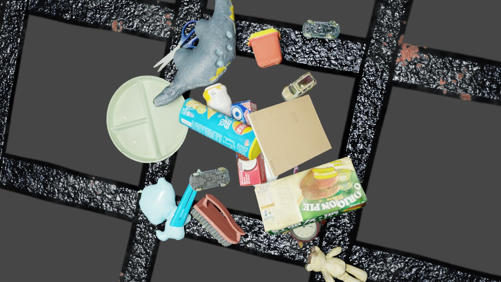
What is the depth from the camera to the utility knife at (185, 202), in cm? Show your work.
Edge pixels: (192, 186), (173, 227)
Real size across the line of sight ≈ 11.6 cm
Size in the image = √((192 - 173)² + (227 - 186)²) = 45 px
Focal length ≈ 360 px
Distance from the camera = focal length · real size / size in the image = 360 · 11.6 / 45 = 92.8 cm
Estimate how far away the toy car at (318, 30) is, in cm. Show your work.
Edge pixels: (302, 29), (340, 30)
Real size across the line of sight ≈ 9.4 cm
Size in the image = √((340 - 302)² + (30 - 29)²) = 38 px
Distance from the camera = focal length · real size / size in the image = 360 · 9.4 / 38 = 89.1 cm
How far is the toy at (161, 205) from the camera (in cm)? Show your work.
Edge pixels: (160, 177), (176, 240)
Real size across the line of sight ≈ 17.0 cm
Size in the image = √((176 - 160)² + (240 - 177)²) = 65 px
Distance from the camera = focal length · real size / size in the image = 360 · 17.0 / 65 = 94.2 cm
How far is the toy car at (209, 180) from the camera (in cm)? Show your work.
Edge pixels: (189, 183), (229, 175)
Real size across the line of sight ≈ 10.6 cm
Size in the image = √((229 - 189)² + (183 - 175)²) = 41 px
Distance from the camera = focal length · real size / size in the image = 360 · 10.6 / 41 = 93.1 cm
